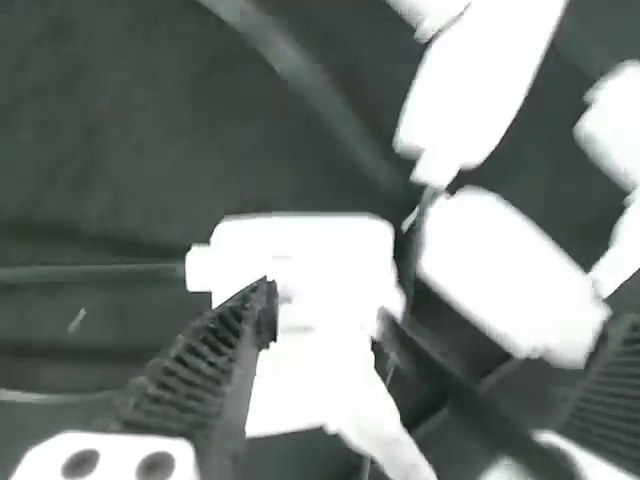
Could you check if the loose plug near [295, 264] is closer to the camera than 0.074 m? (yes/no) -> no
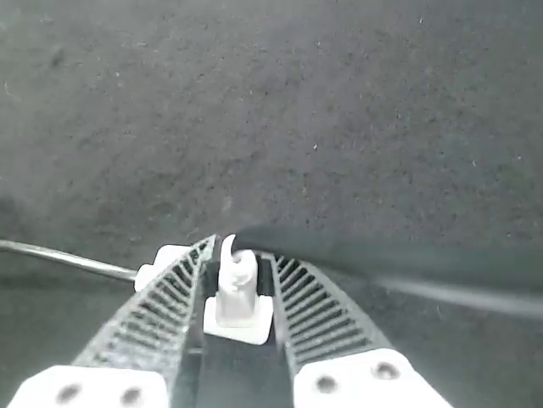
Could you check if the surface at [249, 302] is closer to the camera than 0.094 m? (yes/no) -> no
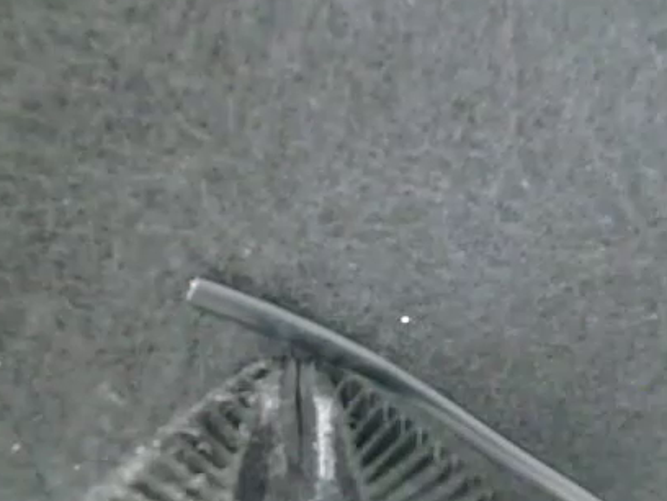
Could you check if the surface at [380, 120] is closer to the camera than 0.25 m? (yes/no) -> yes
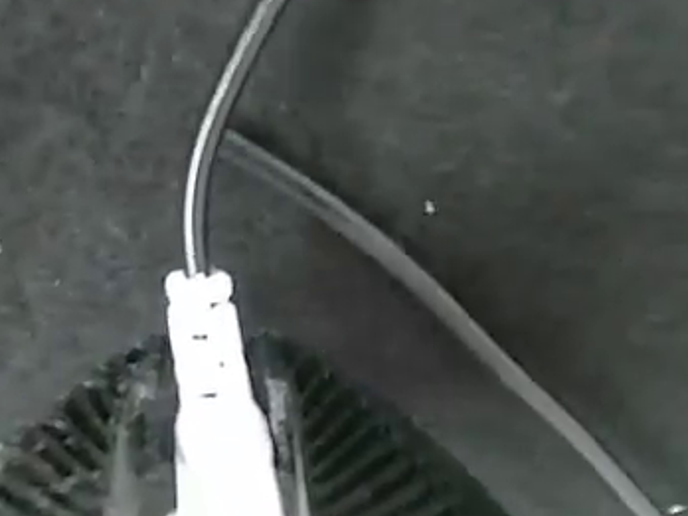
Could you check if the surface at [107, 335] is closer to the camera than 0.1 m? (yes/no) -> no
